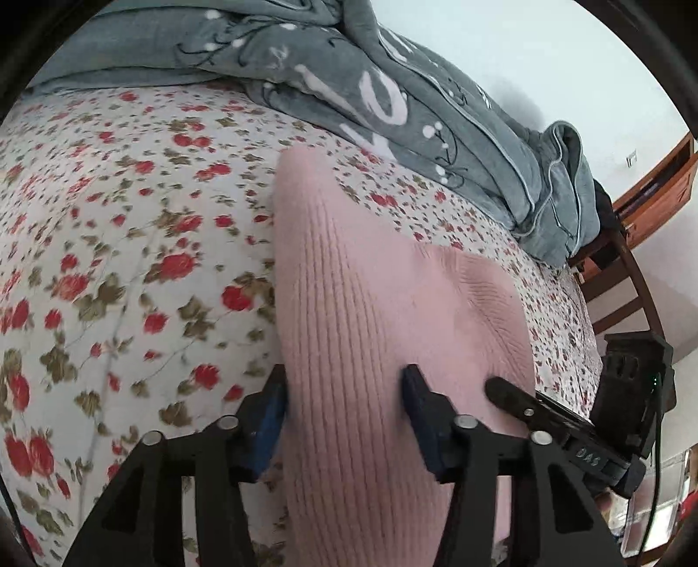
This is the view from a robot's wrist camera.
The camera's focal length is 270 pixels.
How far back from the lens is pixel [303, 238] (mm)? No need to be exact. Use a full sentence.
By my estimate, pixel [303, 238] is 137 mm from the camera.
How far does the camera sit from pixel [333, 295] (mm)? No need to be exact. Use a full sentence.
From where the picture was taken, pixel [333, 295] is about 122 mm away.
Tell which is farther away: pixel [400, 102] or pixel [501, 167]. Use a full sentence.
Of the pair pixel [400, 102] and pixel [501, 167], the one farther out is pixel [501, 167].
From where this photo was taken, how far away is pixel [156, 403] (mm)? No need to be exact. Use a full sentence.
The distance between the lens and pixel [156, 403] is 101 mm.
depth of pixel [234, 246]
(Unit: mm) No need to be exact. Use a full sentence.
In this image, the depth of pixel [234, 246] is roughly 168 mm.
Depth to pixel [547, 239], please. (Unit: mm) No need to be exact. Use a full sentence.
The estimated depth of pixel [547, 239] from the camera is 513 mm.
